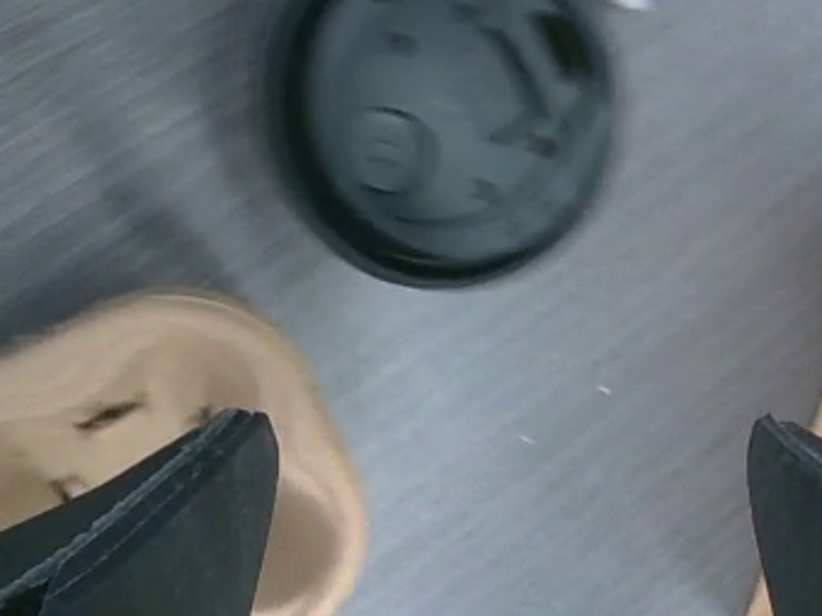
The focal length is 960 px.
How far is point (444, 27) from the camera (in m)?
0.211
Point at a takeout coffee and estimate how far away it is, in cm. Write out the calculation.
Location: (447, 98)
Edge pixels: (285, 147), (605, 49)
Apparent size = √((605 - 285)² + (147 - 49)²) = 335 px
Physical size ≈ 7.7 cm
Depth = focal length · physical size / apparent size = 960 · 7.7 / 335 = 22.1 cm
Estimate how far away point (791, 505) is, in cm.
12.5
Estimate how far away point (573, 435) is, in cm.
35.5
